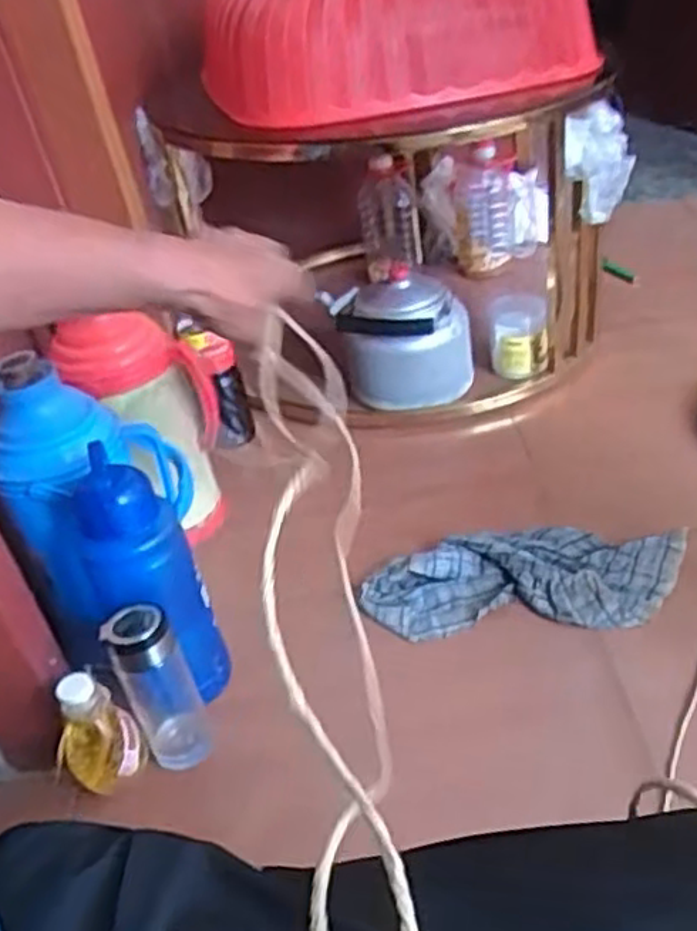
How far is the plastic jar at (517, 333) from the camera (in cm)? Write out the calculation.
Edge pixels: (517, 294), (517, 382)
Real span ≈ 15.4 cm
Apparent span = 382 − 294 = 88 px
Focal length ≈ 860 px
Depth = focal length × real span ÷ apparent span = 860 × 15.4 ÷ 88 = 150.5 cm
